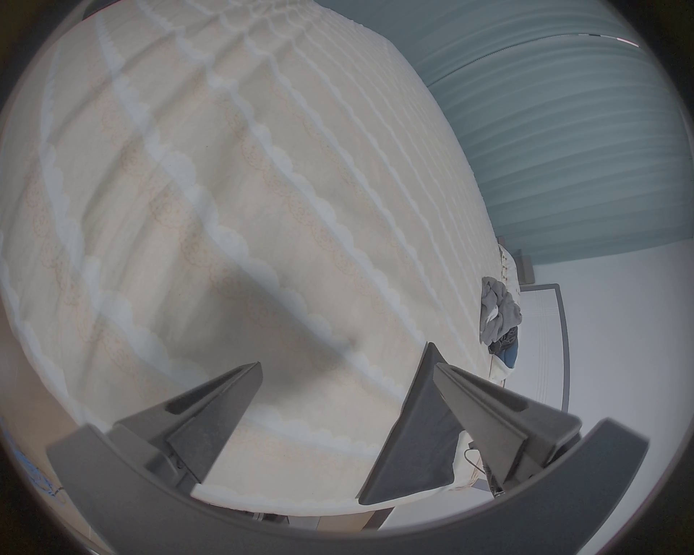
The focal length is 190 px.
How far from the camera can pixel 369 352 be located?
17.3 centimetres

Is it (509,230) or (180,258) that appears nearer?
(180,258)

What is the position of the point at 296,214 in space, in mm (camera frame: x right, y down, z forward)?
(-38, -49, 139)

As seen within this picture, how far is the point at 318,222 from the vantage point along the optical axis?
15.1 cm

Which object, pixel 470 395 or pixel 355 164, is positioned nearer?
pixel 470 395

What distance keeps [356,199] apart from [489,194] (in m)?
1.549

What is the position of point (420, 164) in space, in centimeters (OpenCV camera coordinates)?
(14.3, -21.9, 31.5)

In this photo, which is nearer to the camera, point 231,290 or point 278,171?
point 231,290

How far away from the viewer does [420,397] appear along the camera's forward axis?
0.207 m

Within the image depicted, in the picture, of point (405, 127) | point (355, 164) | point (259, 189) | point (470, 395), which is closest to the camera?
point (470, 395)

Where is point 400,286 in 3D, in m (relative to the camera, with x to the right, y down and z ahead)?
(0.063, 0.010, 0.215)

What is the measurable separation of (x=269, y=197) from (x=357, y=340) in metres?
0.138

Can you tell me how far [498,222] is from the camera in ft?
4.075

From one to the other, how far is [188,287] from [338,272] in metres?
0.110

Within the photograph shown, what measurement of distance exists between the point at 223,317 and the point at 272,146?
13.4 cm

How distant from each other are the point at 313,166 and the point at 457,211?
44.0 cm

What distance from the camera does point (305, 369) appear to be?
0.129m

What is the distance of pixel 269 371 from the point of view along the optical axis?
0.112 metres

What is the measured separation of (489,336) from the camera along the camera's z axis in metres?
0.454

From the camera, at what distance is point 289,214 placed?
0.443 feet

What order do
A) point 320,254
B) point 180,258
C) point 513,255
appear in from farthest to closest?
point 513,255
point 320,254
point 180,258

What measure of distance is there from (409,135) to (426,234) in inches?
8.73

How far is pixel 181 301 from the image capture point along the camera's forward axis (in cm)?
8.3
